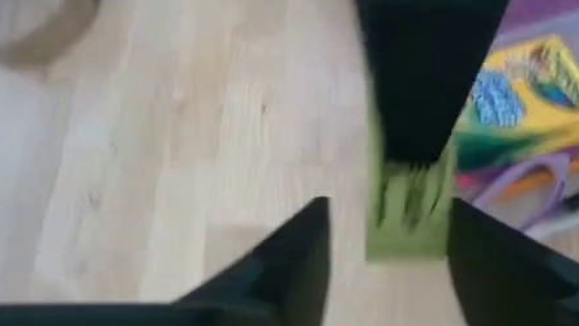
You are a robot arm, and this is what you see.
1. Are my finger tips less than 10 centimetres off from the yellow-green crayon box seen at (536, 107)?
no
